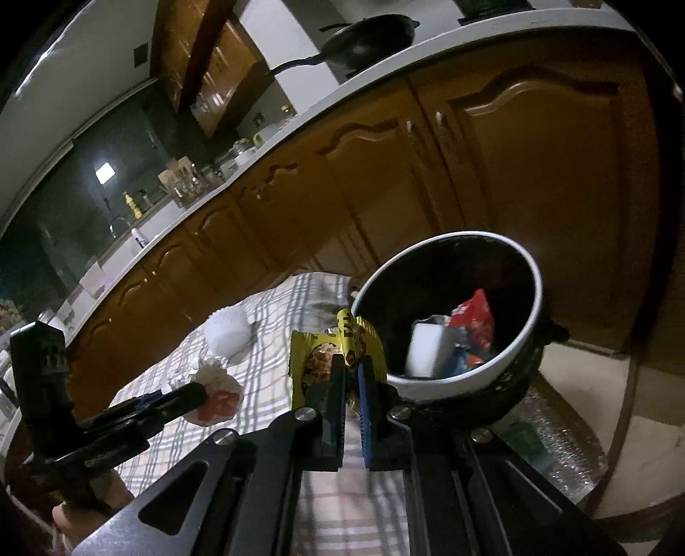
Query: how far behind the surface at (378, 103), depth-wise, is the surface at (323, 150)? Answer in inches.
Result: 9.0
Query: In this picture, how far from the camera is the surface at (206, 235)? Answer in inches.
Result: 54.8
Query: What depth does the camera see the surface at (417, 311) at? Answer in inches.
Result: 13.9
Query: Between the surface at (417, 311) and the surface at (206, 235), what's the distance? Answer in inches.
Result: 57.3
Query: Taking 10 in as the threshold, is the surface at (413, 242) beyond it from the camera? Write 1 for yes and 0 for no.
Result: 1
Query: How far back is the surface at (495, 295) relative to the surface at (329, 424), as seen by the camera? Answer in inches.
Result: 9.2
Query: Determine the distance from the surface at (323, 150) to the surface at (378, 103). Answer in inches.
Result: 10.4
